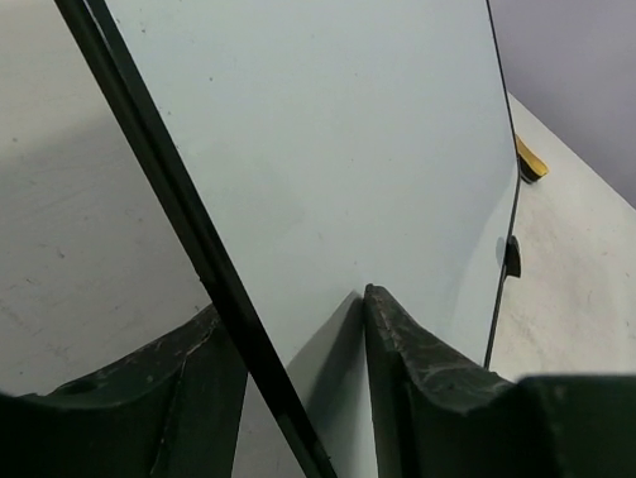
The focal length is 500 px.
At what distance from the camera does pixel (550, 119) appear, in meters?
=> 0.781 meters.
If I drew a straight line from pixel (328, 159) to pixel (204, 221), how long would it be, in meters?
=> My estimate is 0.057 meters.
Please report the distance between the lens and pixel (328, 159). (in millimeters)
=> The camera is 148 millimeters from pixel (328, 159).
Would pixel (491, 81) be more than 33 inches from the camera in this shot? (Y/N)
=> N
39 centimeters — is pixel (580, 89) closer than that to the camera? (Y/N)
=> N
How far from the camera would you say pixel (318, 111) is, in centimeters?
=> It's about 14.5 centimeters away.
